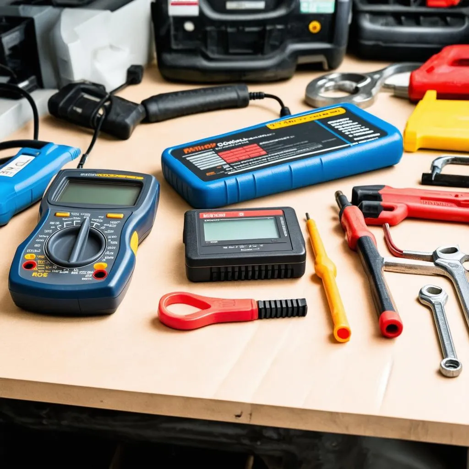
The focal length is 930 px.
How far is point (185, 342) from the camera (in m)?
0.879
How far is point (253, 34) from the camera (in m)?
1.381
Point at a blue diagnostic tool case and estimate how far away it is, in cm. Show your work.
Location: (281, 155)
Edge pixels: (167, 178), (399, 133)
Size in pixels = sqrt((399 - 167)^2 + (178 - 133)^2) = 236 px
Physical size: about 28.3 cm
Depth = focal length * physical size / size in pixels = 930 * 28.3 / 236 = 111.5 cm
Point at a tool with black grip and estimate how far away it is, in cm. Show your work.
Location: (149, 109)
Edge pixels: (50, 111), (280, 99)
Size in pixels = sqrt((280 - 50)^2 + (111 - 99)^2) = 230 px
Physical size: about 31.4 cm
Depth = focal length * physical size / size in pixels = 930 * 31.4 / 230 = 127.0 cm
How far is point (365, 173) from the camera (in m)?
1.130
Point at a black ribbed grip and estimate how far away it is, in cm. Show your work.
Location: (195, 101)
Edge pixels: (145, 110), (248, 93)
Size in pixels = sqrt((248 - 145)^2 + (110 - 93)^2) = 104 px
Physical size: about 14.5 cm
Depth = focal length * physical size / size in pixels = 930 * 14.5 / 104 = 129.7 cm
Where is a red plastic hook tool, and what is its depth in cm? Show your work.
Location: (224, 310)
Edge pixels: (158, 311), (307, 308)
Size in pixels = sqrt((307 - 158)^2 + (311 - 308)^2) = 149 px
Physical size: about 14.5 cm
Depth = focal length * physical size / size in pixels = 930 * 14.5 / 149 = 90.5 cm
